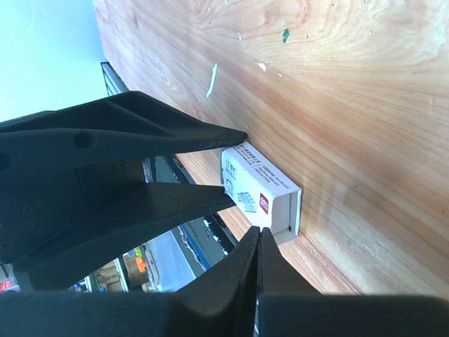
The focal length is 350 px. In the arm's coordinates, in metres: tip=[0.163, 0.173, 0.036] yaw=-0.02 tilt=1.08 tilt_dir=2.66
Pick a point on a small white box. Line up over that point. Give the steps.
Small white box: pixel (261, 190)
Where the gripper would land: (311, 217)
Gap right in the picture: about -0.020 m
Gap up in the picture: about 0.010 m
Picture right, in the arm's axes = (cos(yaw), sin(yaw)) = (cos(-0.02), sin(-0.02)) = (1.000, -0.020)
Picture up, in the arm's axes = (-sin(yaw), cos(yaw)) = (0.020, 1.000)
Move = gap right * picture right + gap up * picture up = -0.020 * (1.000, -0.020) + 0.010 * (0.020, 1.000) = (-0.020, 0.010) m
New position = tip + move = (0.163, 0.173) + (-0.020, 0.010) = (0.143, 0.183) m
Distance to move = sqrt((-0.020)^2 + 0.010^2) = 0.022 m
Lined up before the move (within 0.02 m)? 0.022 >= 0.02, so no
